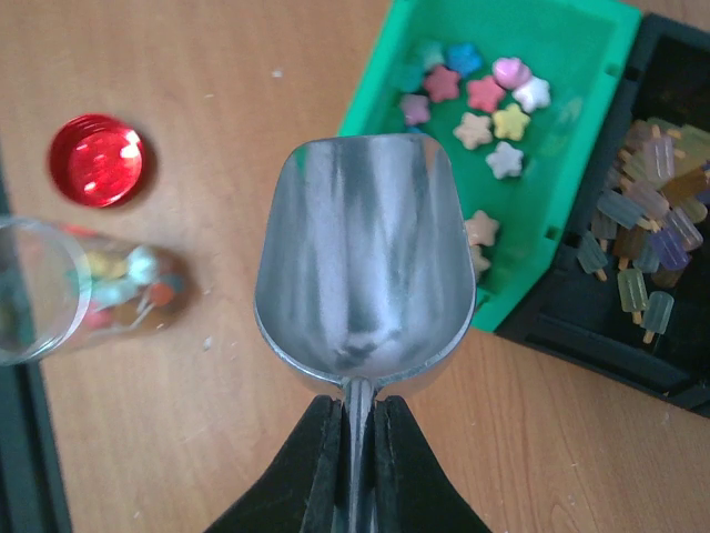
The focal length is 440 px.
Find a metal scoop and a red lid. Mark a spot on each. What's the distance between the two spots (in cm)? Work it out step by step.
Metal scoop: at (366, 299), depth ≈ 11.5 cm
Red lid: at (97, 156), depth ≈ 29.9 cm
Offset in the image plane ≈ 20.1 cm
Depth offset = 29.9 − 11.5 = 18.4 cm
Straight-line distance = √(offset in the image plane² + depth offset²) = √(20.1² + 18.4²) = 27.3 cm
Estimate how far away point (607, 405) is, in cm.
28.2
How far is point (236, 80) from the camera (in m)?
0.30
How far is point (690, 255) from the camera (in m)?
0.28
